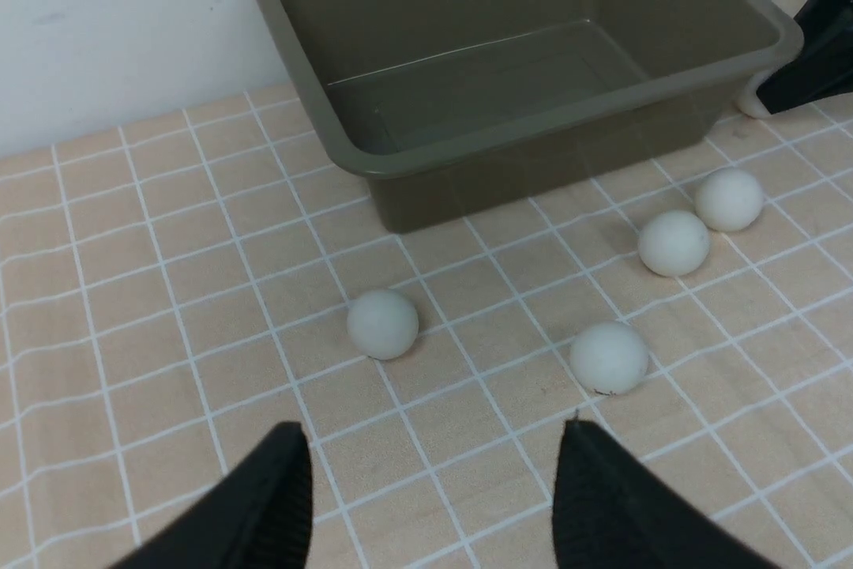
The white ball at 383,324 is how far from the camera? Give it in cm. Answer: 38.2
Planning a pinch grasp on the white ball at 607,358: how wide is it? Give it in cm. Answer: 3.9
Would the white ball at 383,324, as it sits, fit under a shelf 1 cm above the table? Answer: No
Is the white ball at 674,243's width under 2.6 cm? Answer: No
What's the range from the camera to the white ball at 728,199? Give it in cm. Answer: 43.7
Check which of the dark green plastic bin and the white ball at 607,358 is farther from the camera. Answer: dark green plastic bin
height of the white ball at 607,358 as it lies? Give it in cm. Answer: 3.7
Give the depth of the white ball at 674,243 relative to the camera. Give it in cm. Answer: 41.4
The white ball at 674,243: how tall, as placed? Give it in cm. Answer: 3.8
